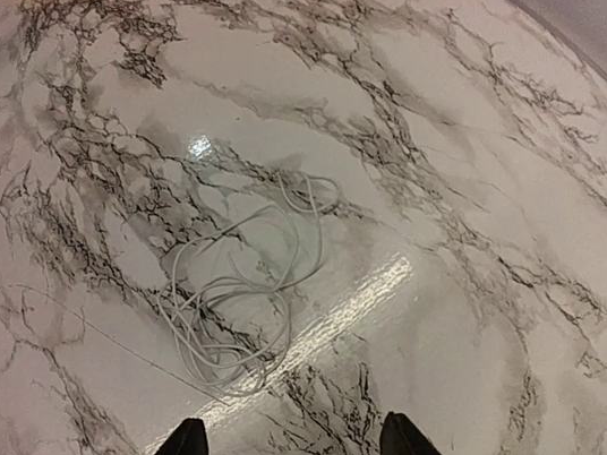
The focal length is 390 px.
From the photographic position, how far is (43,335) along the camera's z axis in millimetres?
224

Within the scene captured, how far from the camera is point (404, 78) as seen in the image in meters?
0.275

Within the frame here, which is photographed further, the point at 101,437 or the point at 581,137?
the point at 581,137

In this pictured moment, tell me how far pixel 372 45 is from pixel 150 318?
0.260 m

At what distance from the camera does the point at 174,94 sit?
0.932 ft

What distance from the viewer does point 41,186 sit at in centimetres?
26.6

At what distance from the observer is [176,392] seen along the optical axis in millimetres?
209

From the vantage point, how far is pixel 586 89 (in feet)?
0.876

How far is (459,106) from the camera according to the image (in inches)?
10.39

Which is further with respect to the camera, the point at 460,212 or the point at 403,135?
the point at 403,135

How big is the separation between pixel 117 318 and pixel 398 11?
330 mm

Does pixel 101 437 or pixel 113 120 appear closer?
pixel 101 437

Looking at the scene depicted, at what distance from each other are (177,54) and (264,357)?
0.828ft

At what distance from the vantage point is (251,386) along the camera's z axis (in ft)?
0.683

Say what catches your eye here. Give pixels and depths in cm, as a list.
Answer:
- marble worktop (482, 142): 25.3 cm

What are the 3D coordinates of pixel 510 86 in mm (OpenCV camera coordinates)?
(165, -113, 269)

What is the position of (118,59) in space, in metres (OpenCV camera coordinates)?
(-0.167, -0.155, 0.306)

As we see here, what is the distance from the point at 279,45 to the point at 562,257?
0.264m
